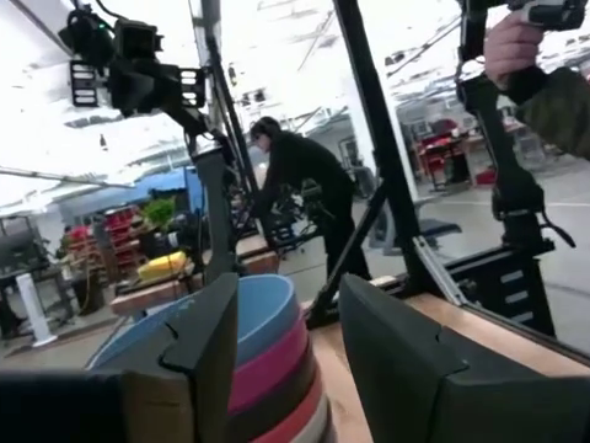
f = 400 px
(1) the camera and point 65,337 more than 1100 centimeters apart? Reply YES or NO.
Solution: NO
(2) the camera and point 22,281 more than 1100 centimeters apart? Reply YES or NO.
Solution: NO
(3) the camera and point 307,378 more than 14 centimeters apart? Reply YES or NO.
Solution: YES
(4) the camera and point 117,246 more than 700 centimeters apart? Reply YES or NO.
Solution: NO
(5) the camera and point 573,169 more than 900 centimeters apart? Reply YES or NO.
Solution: NO
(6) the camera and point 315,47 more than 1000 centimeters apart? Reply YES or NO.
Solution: NO
